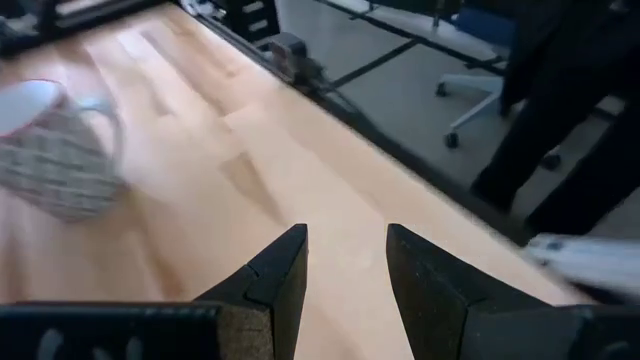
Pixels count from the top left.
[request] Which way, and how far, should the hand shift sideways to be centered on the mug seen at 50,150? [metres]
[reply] 0.215 m to the left
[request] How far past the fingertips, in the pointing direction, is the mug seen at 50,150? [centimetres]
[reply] ~13.8 cm
